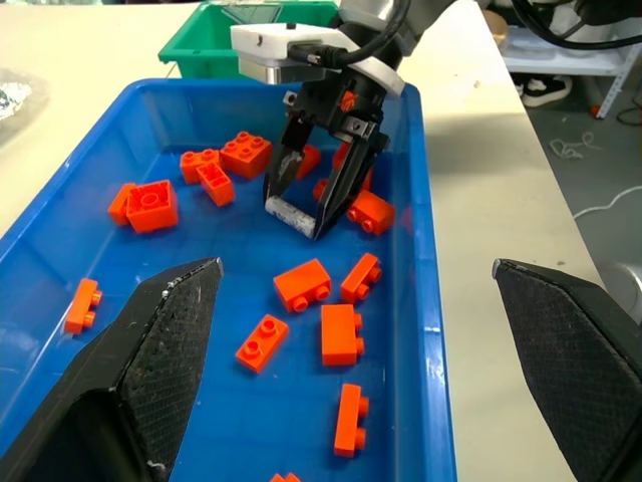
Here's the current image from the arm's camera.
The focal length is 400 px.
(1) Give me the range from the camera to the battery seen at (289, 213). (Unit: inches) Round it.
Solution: 11 inches
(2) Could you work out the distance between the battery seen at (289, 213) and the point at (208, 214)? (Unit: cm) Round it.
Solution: 6 centimeters
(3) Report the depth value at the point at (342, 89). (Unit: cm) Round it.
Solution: 25 centimeters
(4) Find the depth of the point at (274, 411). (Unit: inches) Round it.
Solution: 8 inches
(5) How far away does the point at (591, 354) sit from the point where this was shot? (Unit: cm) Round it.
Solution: 7 centimeters
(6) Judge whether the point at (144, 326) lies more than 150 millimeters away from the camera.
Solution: no
